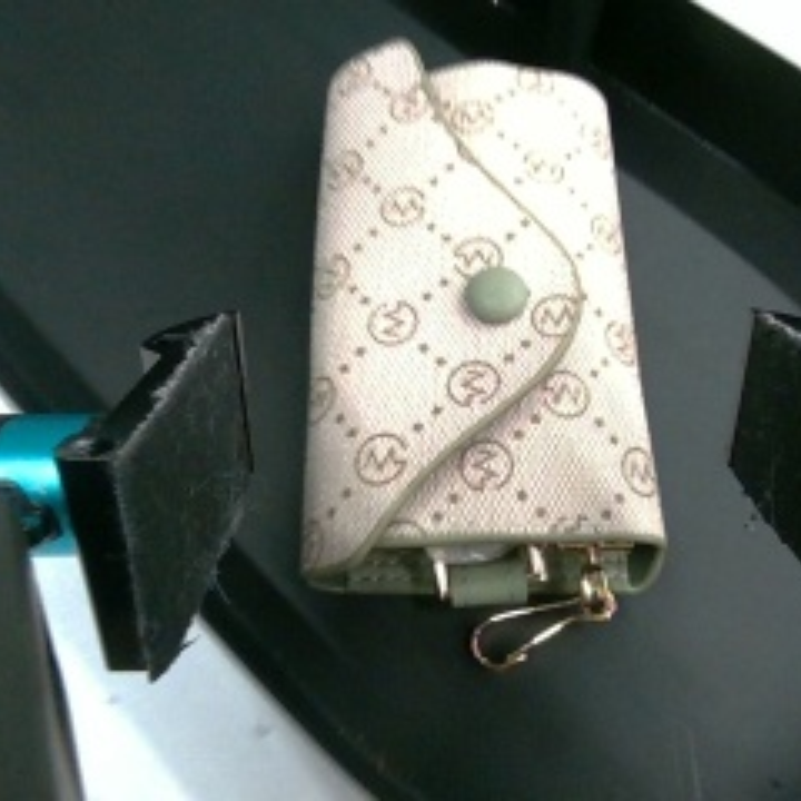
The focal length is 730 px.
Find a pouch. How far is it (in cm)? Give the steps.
Pixel: (478, 315)
Edge pixels: (311, 318), (631, 331)
Span in the image = sqrt((631 - 311)^2 + (331 - 318)^2) = 320 px
Real span ≈ 5.7 cm
Depth = focal length * real span / span in the image = 730 * 5.7 / 320 = 13.0 cm
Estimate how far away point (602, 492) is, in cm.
11.5
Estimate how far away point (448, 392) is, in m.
0.114
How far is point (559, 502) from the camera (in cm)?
11.3
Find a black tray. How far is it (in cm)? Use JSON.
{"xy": [61, 165], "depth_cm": 17.0}
